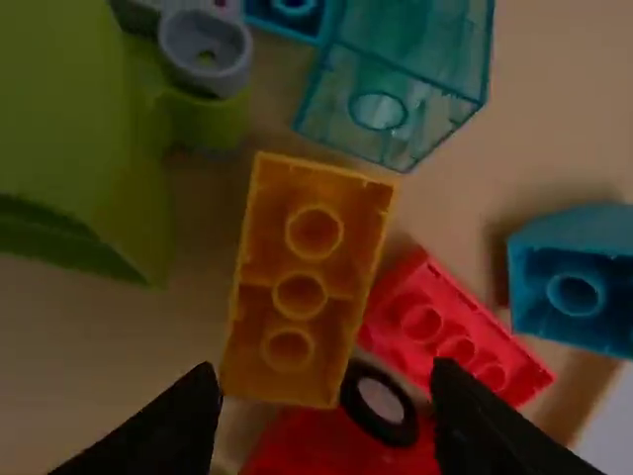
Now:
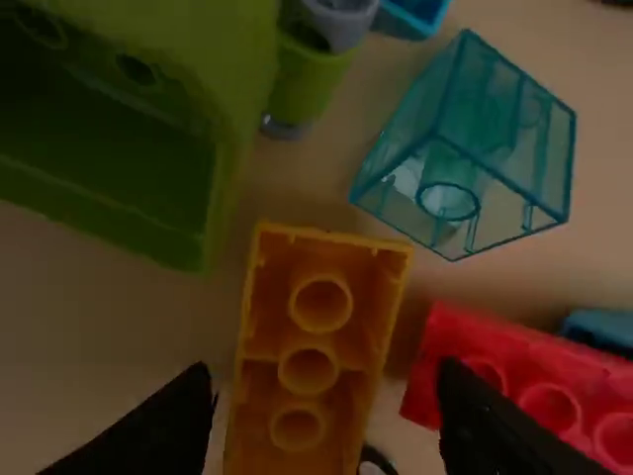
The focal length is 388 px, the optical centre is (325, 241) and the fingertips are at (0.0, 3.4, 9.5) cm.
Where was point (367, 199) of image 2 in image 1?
[307, 125]
